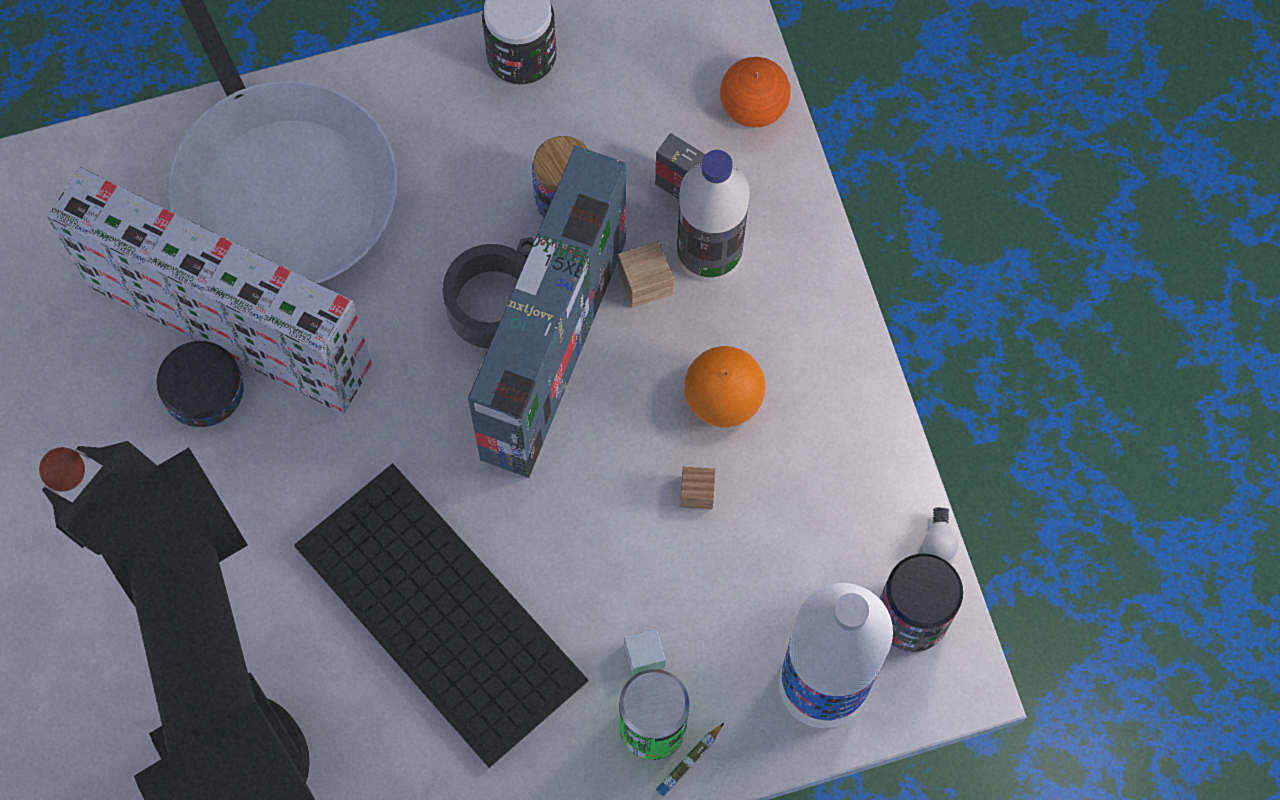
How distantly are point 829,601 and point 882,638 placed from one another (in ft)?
0.196

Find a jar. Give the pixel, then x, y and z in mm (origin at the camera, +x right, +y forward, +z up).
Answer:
[519, 39], at (-126, 2416, 377)

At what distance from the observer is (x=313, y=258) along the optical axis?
2441 millimetres

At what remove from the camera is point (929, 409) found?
3088mm

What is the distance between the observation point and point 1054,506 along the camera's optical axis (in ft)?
9.991

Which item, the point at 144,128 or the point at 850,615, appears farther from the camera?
the point at 144,128

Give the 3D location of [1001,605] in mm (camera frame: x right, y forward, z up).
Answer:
(469, 3001, -267)

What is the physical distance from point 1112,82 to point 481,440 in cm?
134.2

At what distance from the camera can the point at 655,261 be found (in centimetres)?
239.8

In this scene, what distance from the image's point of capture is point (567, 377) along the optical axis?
7.821 feet

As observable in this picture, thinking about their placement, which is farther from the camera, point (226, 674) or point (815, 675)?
point (815, 675)

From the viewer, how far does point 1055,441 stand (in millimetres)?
3075

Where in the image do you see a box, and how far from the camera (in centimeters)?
[550, 312], 221.5 centimeters

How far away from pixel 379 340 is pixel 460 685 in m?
0.381

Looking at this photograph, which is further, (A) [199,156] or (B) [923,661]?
(A) [199,156]

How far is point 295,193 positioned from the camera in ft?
8.089

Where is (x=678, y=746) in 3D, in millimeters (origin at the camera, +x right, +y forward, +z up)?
(38, 2264, -339)

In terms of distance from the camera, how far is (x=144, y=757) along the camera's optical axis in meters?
2.273

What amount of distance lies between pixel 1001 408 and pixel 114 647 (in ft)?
4.252
